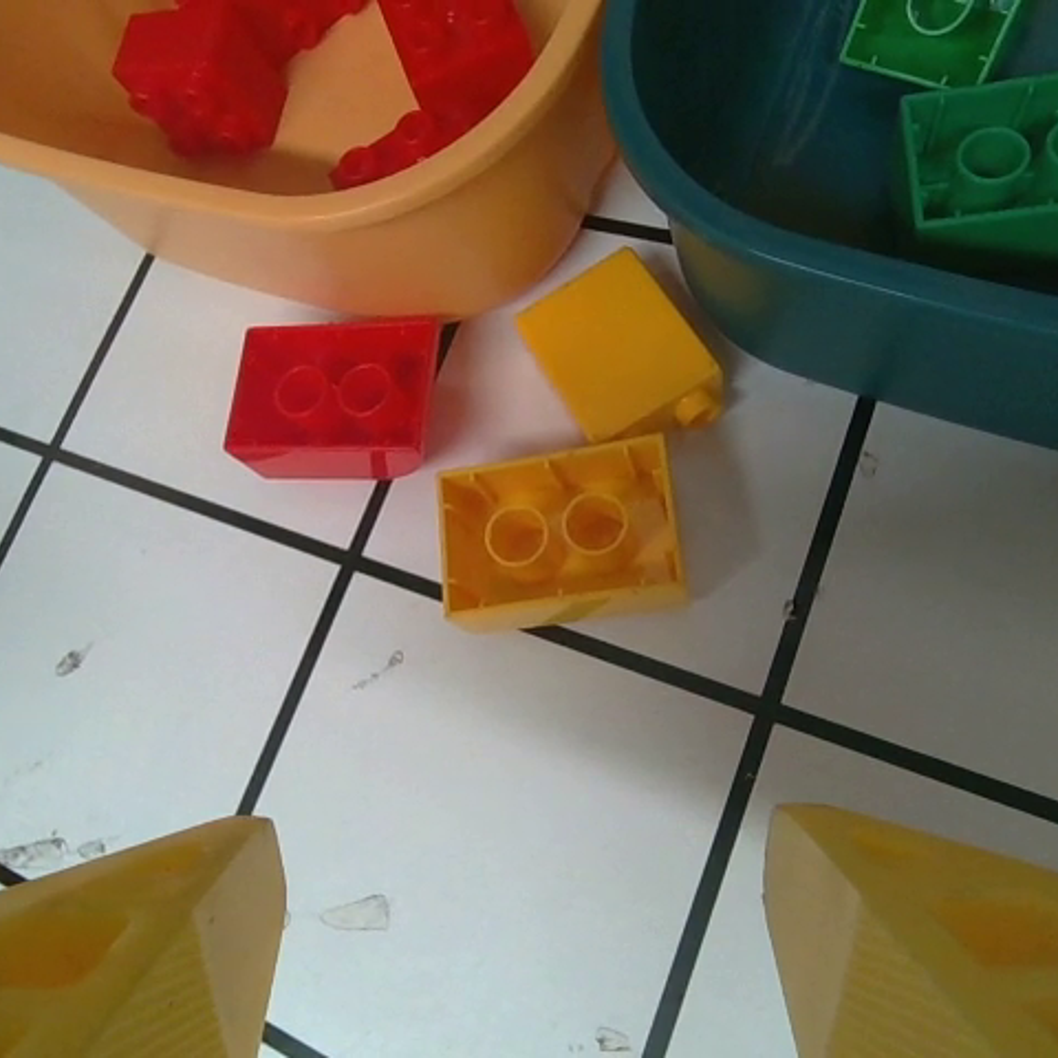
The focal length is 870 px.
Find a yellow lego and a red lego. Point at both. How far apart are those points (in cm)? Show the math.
Yellow lego: at (629, 369), depth ≈ 18.7 cm
Red lego: at (331, 402), depth ≈ 19.7 cm
Difference across the image ≈ 6.6 cm
Depth difference = 19.7 - 18.7 = 1.0 cm
Distance = sqrt(difference across the image^2 + depth difference^2) = sqrt(6.6^2 + 1.0^2) = 6.7 cm
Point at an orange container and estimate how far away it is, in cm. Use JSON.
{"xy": [448, 236], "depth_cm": 17.3}
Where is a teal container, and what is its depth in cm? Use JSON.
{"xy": [761, 142], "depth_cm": 20.5}
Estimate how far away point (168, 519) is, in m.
0.23
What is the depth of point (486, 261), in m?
0.19
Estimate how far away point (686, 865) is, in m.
0.17
